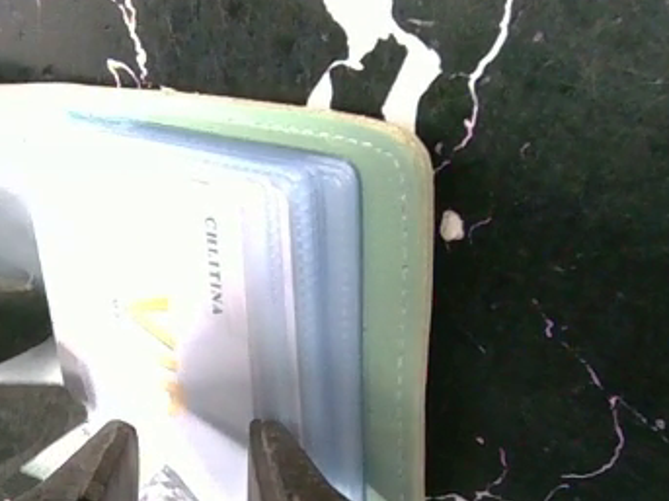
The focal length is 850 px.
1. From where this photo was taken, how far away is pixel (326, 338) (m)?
around 0.136 m
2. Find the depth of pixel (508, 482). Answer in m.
around 0.141 m
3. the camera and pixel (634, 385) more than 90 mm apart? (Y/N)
Y
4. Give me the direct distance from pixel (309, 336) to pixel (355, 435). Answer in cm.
around 2.0 cm
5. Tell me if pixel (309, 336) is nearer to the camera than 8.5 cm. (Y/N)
N
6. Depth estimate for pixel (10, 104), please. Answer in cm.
around 15.9 cm
